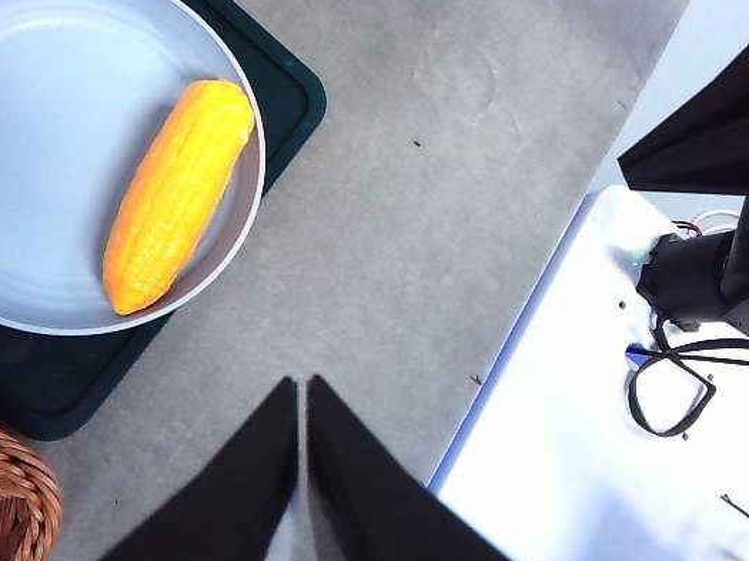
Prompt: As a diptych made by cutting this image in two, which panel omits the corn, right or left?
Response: right

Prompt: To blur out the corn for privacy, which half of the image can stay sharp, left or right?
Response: right

